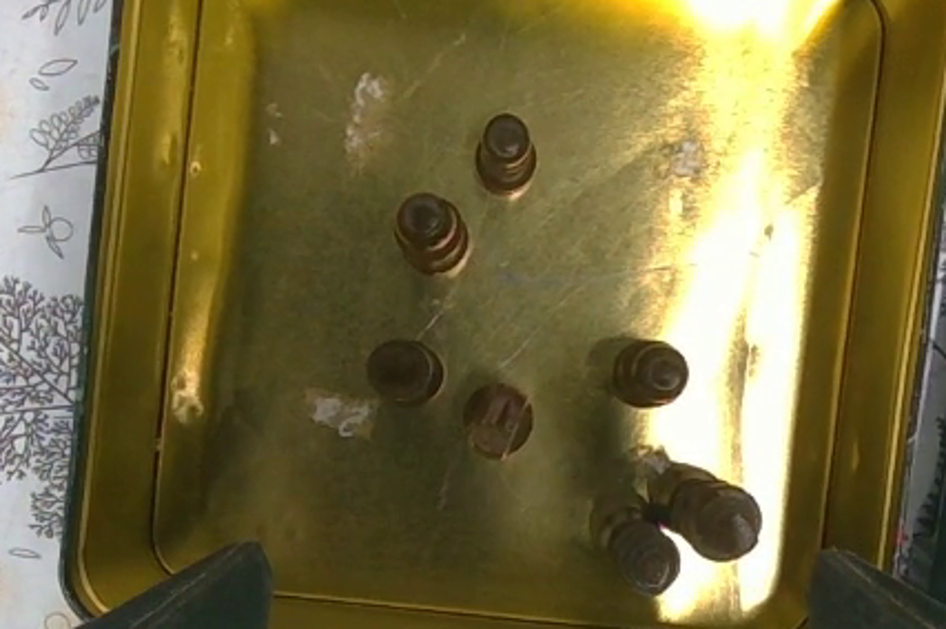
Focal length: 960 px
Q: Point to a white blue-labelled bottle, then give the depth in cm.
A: Not in the image.
Q: Give the depth of the gold tin at (167,242) relative to the camera. Measure in cm.
A: 21.7 cm.
